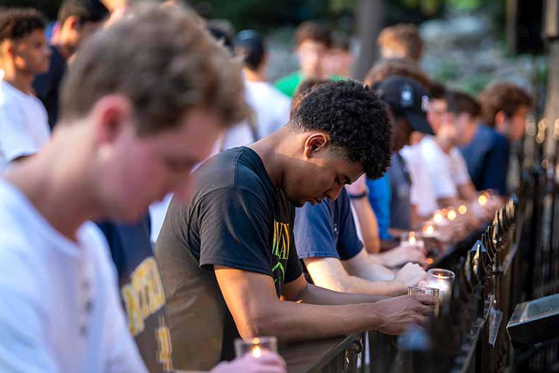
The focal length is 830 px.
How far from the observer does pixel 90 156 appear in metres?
1.51

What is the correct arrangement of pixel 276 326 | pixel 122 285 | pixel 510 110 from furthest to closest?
pixel 510 110
pixel 276 326
pixel 122 285

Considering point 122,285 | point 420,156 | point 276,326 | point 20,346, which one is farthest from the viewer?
point 420,156

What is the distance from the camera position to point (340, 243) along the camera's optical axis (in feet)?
13.7

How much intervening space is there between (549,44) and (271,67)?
15.8 m

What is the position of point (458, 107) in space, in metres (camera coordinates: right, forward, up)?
(1.91, 8.80, 0.84)

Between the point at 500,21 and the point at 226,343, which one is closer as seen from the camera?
the point at 226,343

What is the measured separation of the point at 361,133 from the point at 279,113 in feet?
13.4

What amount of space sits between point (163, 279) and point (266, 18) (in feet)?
93.3

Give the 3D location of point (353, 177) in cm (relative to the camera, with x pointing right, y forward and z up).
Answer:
(28, 317, 3)

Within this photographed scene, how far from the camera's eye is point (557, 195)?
7.86 m

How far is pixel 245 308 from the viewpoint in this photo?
2811 mm

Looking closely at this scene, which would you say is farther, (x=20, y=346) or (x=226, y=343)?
(x=226, y=343)

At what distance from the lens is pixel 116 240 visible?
2.23 metres

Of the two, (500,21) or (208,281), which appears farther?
(500,21)

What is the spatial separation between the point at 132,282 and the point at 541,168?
5.51 meters

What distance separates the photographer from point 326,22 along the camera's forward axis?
30503 millimetres

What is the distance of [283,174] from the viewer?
3.17m

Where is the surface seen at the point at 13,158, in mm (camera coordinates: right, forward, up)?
(-1504, 4660, 155)

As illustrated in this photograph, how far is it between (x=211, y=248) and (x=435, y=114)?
5.21 meters

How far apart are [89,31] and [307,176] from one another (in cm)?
436

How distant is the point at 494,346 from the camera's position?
11.7ft

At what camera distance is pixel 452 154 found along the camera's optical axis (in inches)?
332
